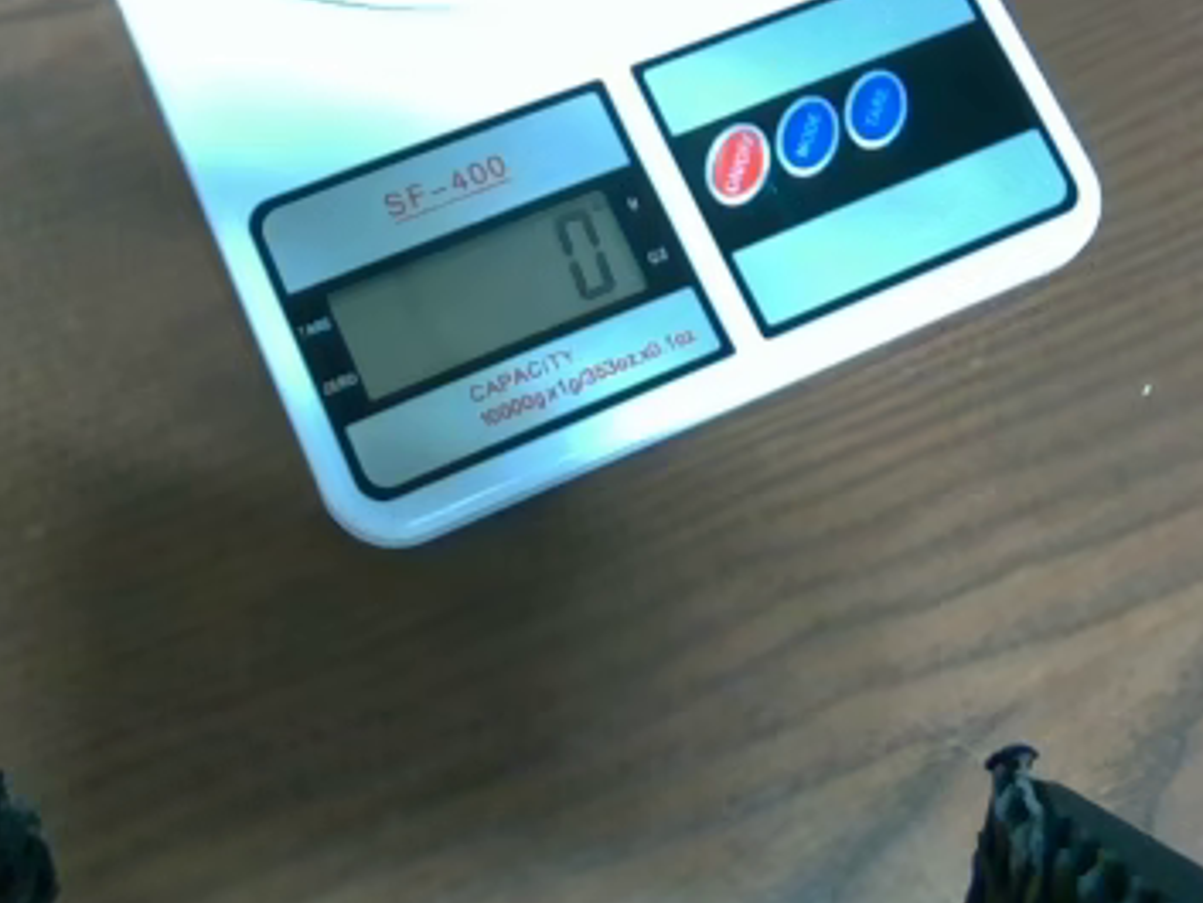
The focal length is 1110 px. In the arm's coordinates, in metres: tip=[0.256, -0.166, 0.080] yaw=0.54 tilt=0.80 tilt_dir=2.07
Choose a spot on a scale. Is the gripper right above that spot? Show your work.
Scale: at (621, 131)
Where the gripper would land: (478, 850)
Error right in the picture ≈ 0.022 m
Error up in the picture ≈ 0.121 m
Picture right, in the arm's axes = (cos(yaw), sin(yaw)) = (cos(0.54), sin(0.54)) = (0.858, 0.514)
Picture up, in the arm's axes = (-sin(yaw), cos(yaw)) = (-0.514, 0.858)
Move = error right × picture right + error up × picture up = 0.022 × (0.858, 0.514) + 0.121 × (-0.514, 0.858) = (-0.043, 0.115) m
Goal = tip + move = (0.256, -0.166) + (-0.043, 0.115) = (0.213, -0.051) m
Length of the move = √((-0.043)² + 0.115²) = 0.123 m
Lined up (within 0.02 m)? 0.123 ≥ 0.02, so no
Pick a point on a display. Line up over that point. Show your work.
Display: at (540, 270)
Where the gripper would land: (478, 850)
Error right in the picture ≈ 0.008 m
Error up in the picture ≈ 0.094 m
Picture right, in the arm's axes = (cos(yaw), sin(yaw)) = (cos(0.54), sin(0.54)) = (0.858, 0.514)
Picture up, in the arm's axes = (-sin(yaw), cos(yaw)) = (-0.514, 0.858)
Move = error right × picture right + error up × picture up = 0.008 × (0.858, 0.514) + 0.094 × (-0.514, 0.858) = (-0.041, 0.085) m
Goal = tip + move = (0.256, -0.166) + (-0.041, 0.085) = (0.215, -0.081) m
Length of the move = √((-0.041)² + 0.085²) = 0.094 m
Lined up before the move (within 0.02 m)? 0.094 ≥ 0.02, so no
